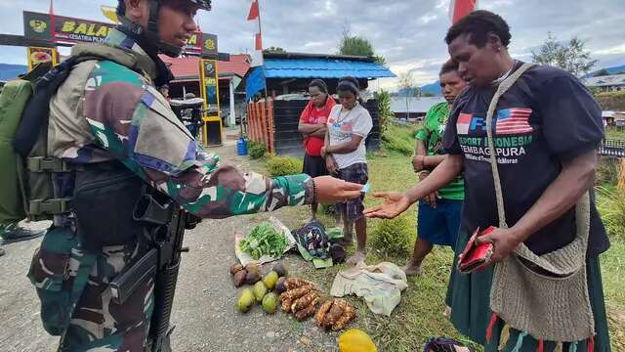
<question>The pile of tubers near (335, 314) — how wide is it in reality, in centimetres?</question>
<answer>20.5 cm</answer>
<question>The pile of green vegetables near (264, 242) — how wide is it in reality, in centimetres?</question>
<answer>31.9 cm</answer>
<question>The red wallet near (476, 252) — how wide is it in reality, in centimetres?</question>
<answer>8.1 cm</answer>
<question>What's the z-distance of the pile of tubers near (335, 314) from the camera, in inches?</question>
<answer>79.0 in</answer>
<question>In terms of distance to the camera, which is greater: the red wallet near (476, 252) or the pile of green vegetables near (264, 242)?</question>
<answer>the pile of green vegetables</answer>
